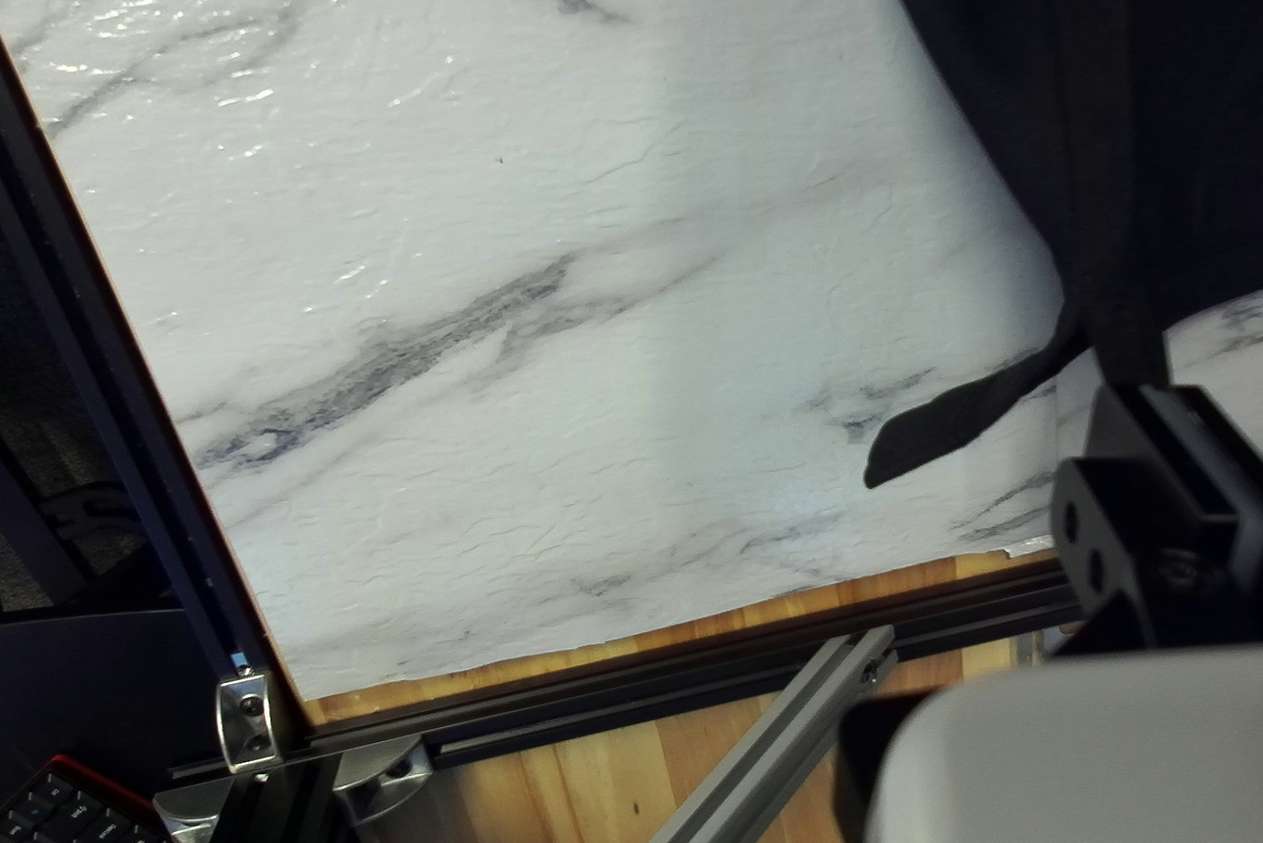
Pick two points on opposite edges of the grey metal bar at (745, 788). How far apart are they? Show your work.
Physical size ~ 2.6 cm
Opposite edges: (719, 764), (776, 815)
Apparent size = sqrt((776 - 719)**2 + (815 - 764)**2) = 76 px
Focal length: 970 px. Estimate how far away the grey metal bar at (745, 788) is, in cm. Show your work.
Distance = focal length * physical size / apparent size = 970 * 2.6 / 76 = 33.2 cm
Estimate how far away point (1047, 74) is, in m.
0.313
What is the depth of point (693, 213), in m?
0.321
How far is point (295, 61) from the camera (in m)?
0.284
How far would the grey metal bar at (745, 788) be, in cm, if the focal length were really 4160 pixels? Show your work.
Distance = focal length * physical size / apparent size = 4160 * 2.6 / 76 = 142.3 cm
